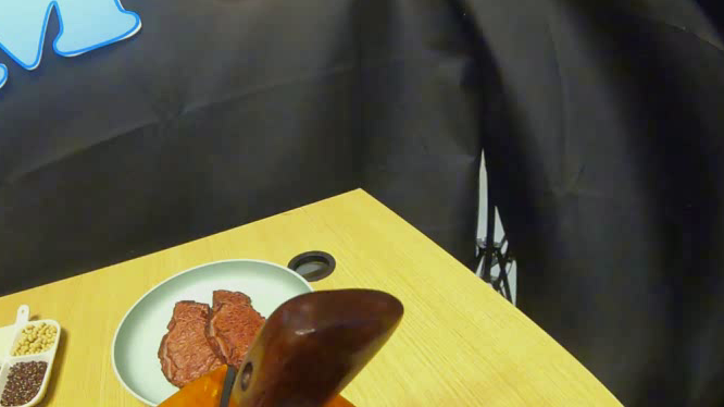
> Is it the case that the dark wooden spoon at column 314, row 342 is closer to the camera than the wooden table at column 488, row 379? Return a boolean.
True
> Is it the case that the pale green plate at column 149, row 312 is closer to the camera than point column 378, row 198? Return a boolean.
True
> Is it the case that point column 311, row 195 is closer to the camera than point column 182, row 293? Return a boolean.
False
